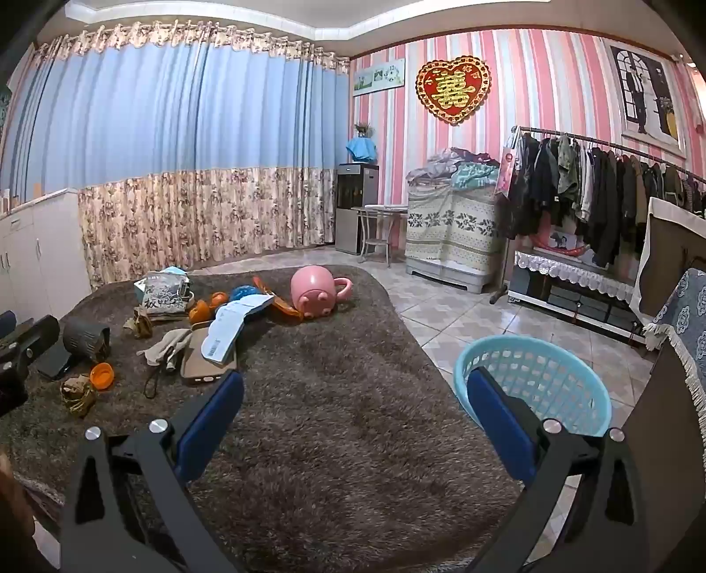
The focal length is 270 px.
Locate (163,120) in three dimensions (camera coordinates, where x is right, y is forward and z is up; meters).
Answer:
(-1.669, 1.578, 1.468)

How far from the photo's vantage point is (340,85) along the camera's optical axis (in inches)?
106.62

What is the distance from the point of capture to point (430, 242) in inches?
84.21

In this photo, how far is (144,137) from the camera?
4.994 feet

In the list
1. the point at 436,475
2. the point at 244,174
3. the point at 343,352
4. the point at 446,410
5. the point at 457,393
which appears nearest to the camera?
the point at 436,475

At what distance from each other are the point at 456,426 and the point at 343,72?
3808mm

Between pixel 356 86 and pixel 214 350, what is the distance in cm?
358.3

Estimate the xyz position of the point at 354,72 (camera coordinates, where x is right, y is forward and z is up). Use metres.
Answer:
(0.005, 2.680, 2.782)

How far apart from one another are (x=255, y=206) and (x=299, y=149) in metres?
0.796

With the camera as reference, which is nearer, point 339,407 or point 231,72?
point 339,407

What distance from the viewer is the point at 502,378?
1.337ft

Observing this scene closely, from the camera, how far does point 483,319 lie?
1582 mm

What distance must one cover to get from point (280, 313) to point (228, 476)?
30.1 centimetres

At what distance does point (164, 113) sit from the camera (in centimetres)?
155.9

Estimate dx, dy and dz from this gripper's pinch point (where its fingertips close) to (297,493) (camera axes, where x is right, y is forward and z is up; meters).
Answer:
(-0.046, 0.037, -0.124)

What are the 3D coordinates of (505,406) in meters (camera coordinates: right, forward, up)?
(0.050, 0.074, -0.039)

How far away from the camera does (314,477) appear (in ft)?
0.600

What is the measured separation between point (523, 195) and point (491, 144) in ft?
2.764

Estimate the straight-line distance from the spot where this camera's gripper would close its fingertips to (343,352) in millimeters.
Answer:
228

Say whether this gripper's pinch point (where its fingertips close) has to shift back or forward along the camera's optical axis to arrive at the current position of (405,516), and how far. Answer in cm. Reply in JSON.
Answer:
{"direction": "forward", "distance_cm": 1.9}

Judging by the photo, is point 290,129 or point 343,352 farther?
point 290,129

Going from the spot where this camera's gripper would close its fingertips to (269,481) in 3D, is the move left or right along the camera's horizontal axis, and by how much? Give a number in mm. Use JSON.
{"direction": "left", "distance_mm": 70}

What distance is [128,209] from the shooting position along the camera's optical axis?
1641mm

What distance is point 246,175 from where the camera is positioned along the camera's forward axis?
2.385m

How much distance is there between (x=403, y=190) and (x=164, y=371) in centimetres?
283.6

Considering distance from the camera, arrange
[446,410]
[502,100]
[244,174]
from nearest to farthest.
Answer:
[446,410]
[502,100]
[244,174]

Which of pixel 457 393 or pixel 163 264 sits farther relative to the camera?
pixel 163 264
